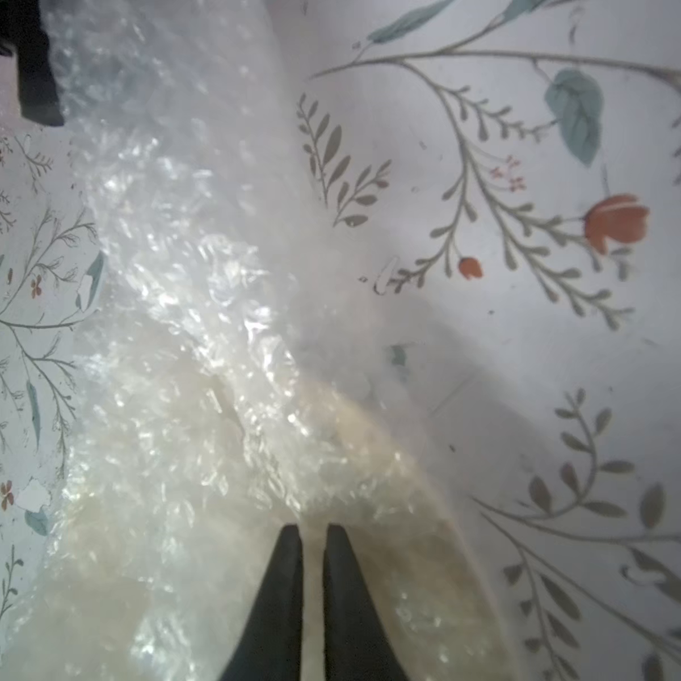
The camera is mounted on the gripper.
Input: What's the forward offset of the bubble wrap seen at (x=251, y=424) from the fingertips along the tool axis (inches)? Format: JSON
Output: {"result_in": 1.3}
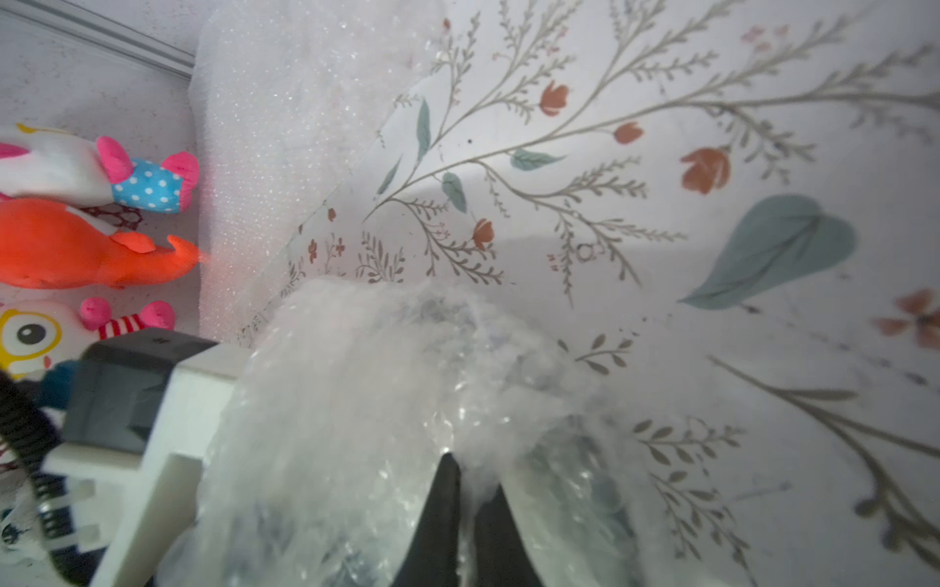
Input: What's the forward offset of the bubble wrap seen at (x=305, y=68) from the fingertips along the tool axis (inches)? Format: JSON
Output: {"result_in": 9.7}
